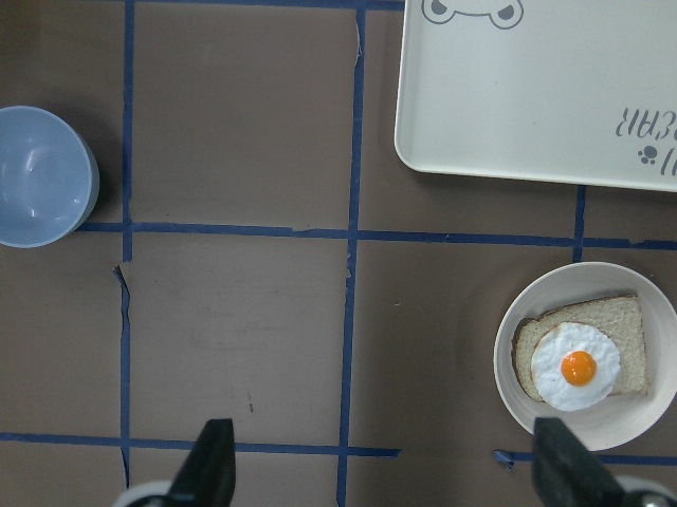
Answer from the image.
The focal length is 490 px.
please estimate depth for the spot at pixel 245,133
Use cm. It's 51.5cm away.
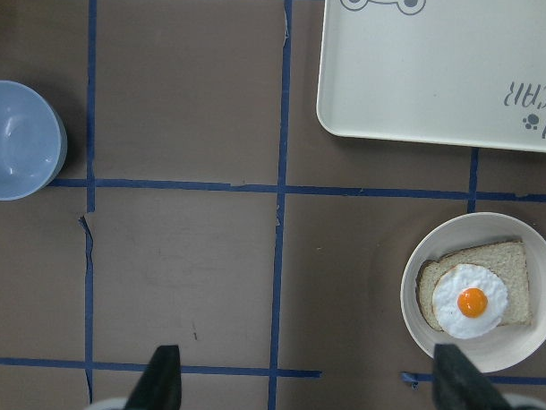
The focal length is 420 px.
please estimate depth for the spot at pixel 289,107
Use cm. It's 51.6cm away.
